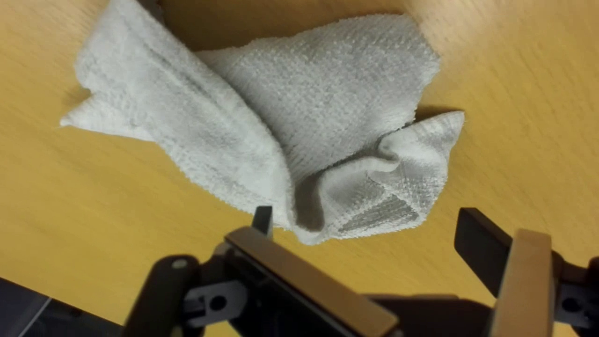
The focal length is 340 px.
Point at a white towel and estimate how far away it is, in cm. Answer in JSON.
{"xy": [275, 115], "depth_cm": 19.6}
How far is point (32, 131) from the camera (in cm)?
30.3
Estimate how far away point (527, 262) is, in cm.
10.2
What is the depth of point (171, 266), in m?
0.101
